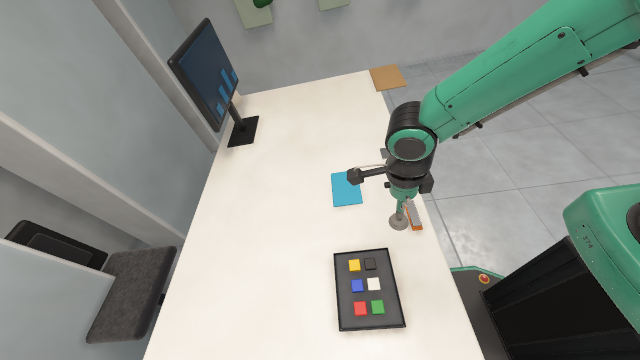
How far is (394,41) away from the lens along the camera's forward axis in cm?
281.7

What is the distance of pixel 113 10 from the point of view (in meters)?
1.609

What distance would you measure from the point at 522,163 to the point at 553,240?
0.654 metres

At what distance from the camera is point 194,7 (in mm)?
2483

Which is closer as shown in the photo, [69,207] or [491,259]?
[491,259]

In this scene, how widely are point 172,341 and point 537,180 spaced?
7.788ft

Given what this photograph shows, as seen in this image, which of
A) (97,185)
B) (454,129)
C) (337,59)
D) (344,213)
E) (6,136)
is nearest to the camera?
(454,129)

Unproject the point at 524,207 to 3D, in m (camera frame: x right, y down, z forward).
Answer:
(1.436, 0.193, 1.605)

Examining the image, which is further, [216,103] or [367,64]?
[367,64]

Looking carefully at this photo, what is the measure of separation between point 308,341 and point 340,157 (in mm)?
735

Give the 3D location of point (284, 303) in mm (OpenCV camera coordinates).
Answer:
(-115, 401, 742)

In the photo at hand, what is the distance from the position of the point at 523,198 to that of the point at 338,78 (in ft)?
5.172

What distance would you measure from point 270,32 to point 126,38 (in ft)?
4.788

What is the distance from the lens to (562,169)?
5.666 feet

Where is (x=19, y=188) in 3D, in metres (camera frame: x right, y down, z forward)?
(-1.832, 0.052, 1.393)

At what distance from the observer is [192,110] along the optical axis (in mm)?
2246

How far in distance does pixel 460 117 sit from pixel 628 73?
11.678 feet

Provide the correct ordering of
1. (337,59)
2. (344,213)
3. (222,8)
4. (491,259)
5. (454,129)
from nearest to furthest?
1. (454,129)
2. (344,213)
3. (491,259)
4. (222,8)
5. (337,59)

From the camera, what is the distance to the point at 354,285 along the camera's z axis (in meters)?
0.701

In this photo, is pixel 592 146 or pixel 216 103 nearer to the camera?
pixel 216 103

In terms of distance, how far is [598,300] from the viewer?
571 millimetres

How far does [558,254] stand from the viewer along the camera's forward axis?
66.6cm

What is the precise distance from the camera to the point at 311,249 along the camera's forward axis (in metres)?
0.838
